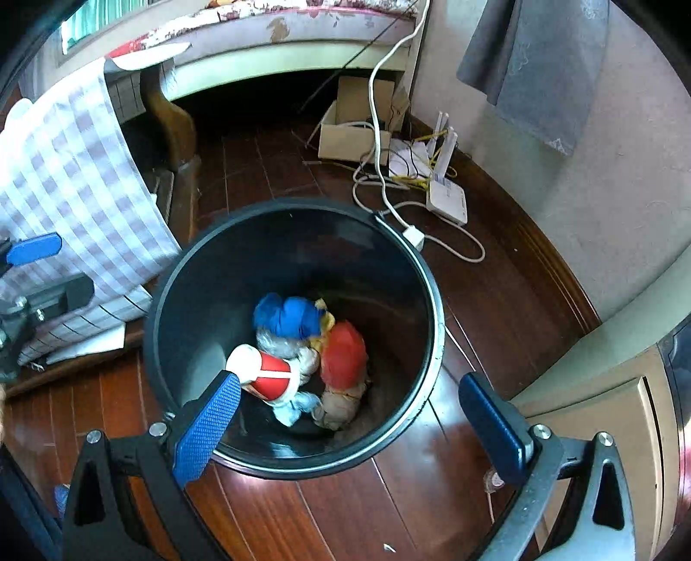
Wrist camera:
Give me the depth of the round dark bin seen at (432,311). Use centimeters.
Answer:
19.2cm.
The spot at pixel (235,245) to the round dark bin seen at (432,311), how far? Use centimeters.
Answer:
19.9cm.
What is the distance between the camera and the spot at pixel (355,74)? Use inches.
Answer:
25.5in.
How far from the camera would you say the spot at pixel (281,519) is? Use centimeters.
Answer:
28.0cm.
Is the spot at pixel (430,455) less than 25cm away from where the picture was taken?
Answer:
No.
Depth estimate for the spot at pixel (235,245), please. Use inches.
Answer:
9.9in.
